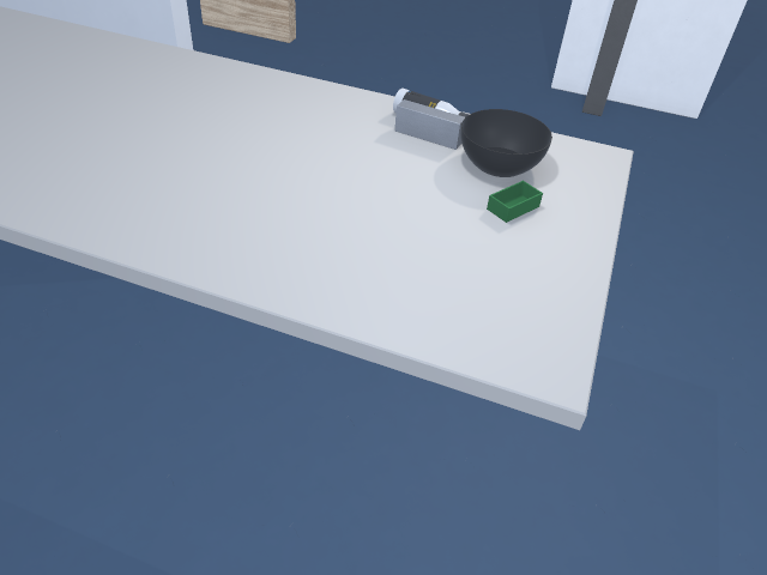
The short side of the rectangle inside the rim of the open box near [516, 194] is 36 mm.
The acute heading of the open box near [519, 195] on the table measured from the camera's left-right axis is 38°.
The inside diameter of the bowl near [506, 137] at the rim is 141 mm.
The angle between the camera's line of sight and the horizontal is 42°.
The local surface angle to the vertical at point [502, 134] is 34°.
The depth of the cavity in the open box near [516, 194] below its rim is 23 mm.
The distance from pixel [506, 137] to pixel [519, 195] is 151 mm.
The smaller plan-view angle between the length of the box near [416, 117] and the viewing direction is 66°.
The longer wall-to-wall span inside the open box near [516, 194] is 68 mm.
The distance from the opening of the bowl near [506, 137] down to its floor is 56 mm.
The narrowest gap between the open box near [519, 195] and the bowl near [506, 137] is 23 mm.
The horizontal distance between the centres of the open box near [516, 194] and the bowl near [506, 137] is 124 mm.
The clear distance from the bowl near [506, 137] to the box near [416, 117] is 7 mm.
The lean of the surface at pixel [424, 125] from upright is 0°.
